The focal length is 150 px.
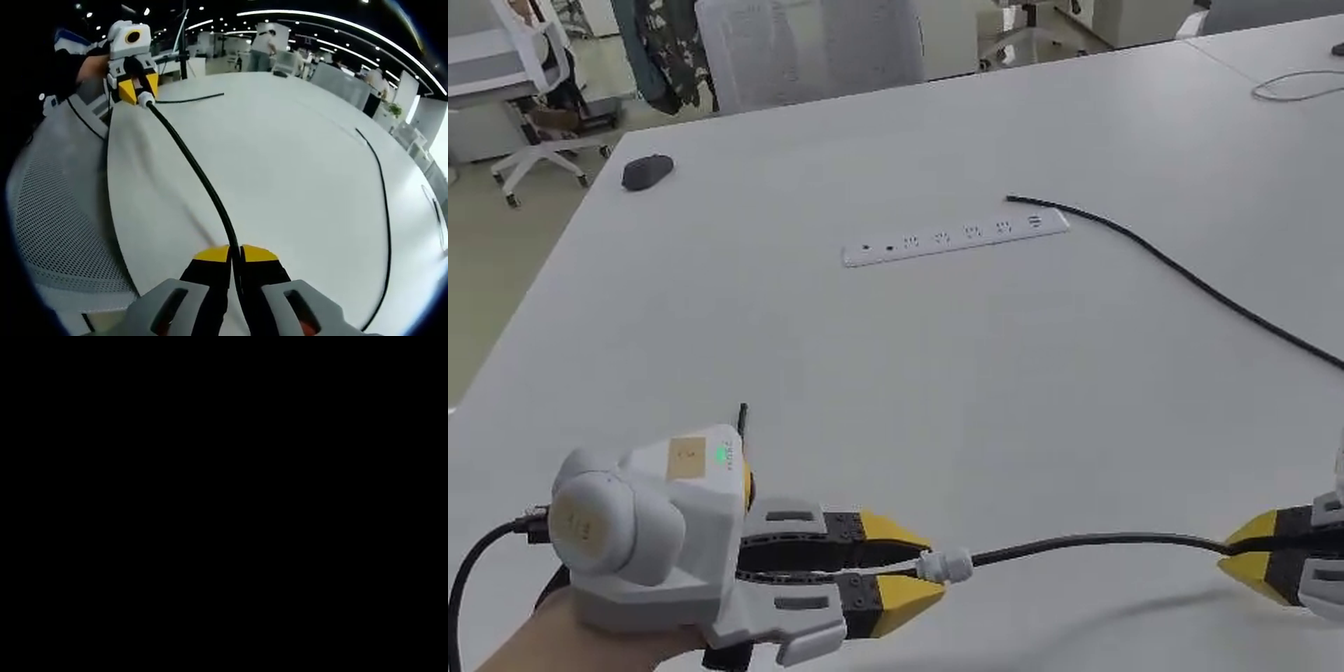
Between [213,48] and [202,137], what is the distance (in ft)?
20.165

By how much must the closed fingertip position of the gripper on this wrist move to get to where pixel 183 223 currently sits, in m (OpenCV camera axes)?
(-0.054, -0.005, 0.028)

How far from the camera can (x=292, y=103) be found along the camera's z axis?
0.422 m

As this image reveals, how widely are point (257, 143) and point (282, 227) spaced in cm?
15.2

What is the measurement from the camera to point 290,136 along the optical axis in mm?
278

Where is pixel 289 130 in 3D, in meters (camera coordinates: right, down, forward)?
(0.132, -0.093, 0.295)

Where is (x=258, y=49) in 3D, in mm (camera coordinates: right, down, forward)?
(703, -2925, 2543)

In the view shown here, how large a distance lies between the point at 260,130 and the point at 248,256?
0.817ft

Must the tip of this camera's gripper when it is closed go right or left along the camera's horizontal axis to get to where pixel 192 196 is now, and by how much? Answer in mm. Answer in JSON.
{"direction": "left", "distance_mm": 50}

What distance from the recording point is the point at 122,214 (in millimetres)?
151

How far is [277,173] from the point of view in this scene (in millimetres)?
209

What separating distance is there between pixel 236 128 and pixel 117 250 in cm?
29.1

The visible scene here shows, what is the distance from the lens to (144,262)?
4.63 inches

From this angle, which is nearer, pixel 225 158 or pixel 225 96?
pixel 225 158

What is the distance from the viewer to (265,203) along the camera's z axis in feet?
0.577

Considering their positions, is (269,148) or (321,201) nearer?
(321,201)

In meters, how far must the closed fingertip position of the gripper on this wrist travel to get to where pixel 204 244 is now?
0.034

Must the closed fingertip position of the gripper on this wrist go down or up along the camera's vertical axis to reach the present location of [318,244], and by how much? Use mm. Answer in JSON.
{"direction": "down", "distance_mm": 23}

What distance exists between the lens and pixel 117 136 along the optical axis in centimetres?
27.1

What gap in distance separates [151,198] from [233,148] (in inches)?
5.82

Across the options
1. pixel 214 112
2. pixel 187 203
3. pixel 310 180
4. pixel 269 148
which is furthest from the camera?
pixel 214 112

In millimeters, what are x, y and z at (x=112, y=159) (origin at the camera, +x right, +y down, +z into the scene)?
(-223, -27, 219)

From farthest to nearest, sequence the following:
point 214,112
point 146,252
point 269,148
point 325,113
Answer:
1. point 325,113
2. point 214,112
3. point 269,148
4. point 146,252

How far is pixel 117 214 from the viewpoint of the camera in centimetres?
15.0

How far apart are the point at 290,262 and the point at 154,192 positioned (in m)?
0.186

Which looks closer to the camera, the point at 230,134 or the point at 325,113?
the point at 230,134

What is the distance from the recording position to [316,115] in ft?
1.241
